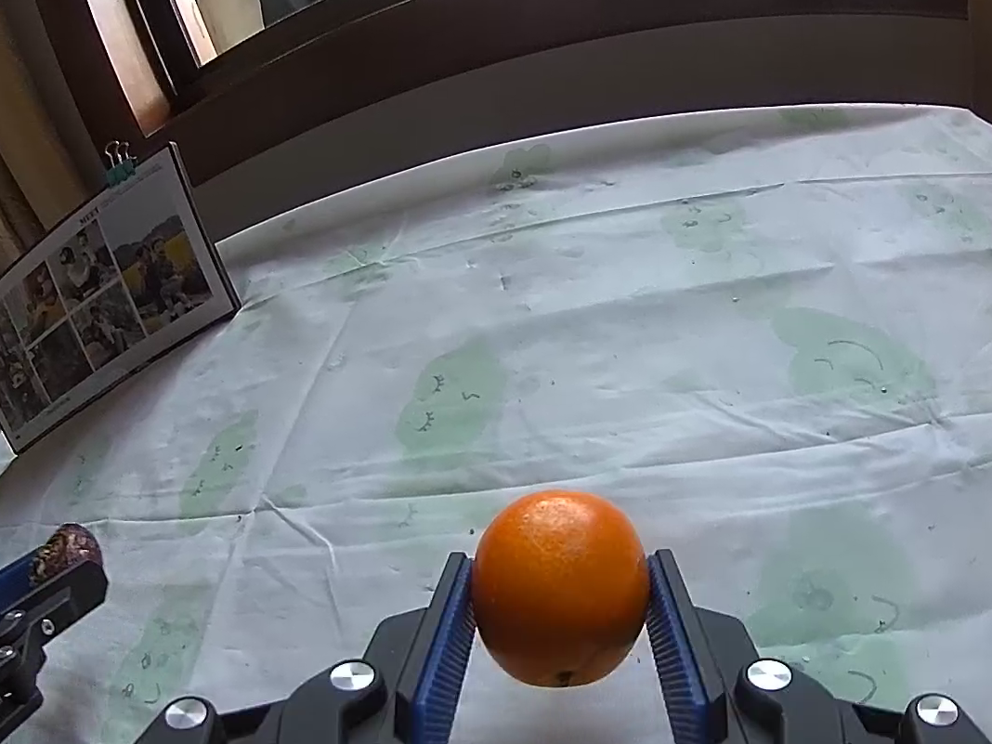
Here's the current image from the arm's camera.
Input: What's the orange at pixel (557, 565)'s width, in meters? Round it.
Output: 0.03 meters
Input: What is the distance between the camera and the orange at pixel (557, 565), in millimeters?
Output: 102 millimeters
